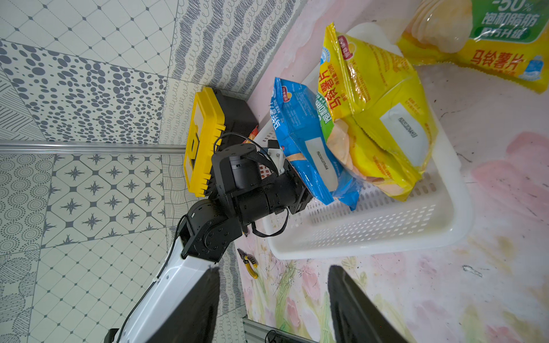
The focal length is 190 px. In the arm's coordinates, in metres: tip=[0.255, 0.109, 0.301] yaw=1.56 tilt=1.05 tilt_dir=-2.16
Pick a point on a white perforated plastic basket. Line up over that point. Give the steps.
White perforated plastic basket: pixel (387, 225)
Where the gripper would land: (428, 221)
Offset right in the picture ~ -0.053 m
Offset up in the picture ~ -0.019 m
Picture right, in the arm's axes = (cos(yaw), sin(yaw)) = (cos(1.56), sin(1.56)) = (0.011, 1.000)
Picture up, in the arm's axes = (-sin(yaw), cos(yaw)) = (-1.000, 0.011)
Move = offset right * picture right + offset up * picture up = -0.053 * (0.011, 1.000) + (-0.019) * (-1.000, 0.011) = (0.018, -0.053) m
Target = tip + move = (0.255, 0.109) + (0.018, -0.053) = (0.273, 0.056) m
Distance to move = sqrt(0.018**2 + (-0.053)**2) = 0.056 m
Lined up already (within 0.02 m)? 0.056 >= 0.02, so no
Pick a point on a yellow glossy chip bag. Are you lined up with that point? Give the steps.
Yellow glossy chip bag: pixel (370, 97)
Where the gripper would land: (428, 221)
Offset right in the picture ~ -0.020 m
Offset up in the picture ~ 0.120 m
Picture right, in the arm's axes = (cos(yaw), sin(yaw)) = (cos(1.56), sin(1.56)) = (0.011, 1.000)
Picture up, in the arm's axes = (-sin(yaw), cos(yaw)) = (-1.000, 0.011)
Move = offset right * picture right + offset up * picture up = -0.020 * (0.011, 1.000) + 0.120 * (-1.000, 0.011) = (-0.120, -0.019) m
Target = tip + move = (0.255, 0.109) + (-0.120, -0.019) = (0.135, 0.090) m
Distance to move = sqrt((-0.120)**2 + (-0.019)**2) = 0.121 m
Lined up (within 0.02 m)? 0.121 >= 0.02, so no
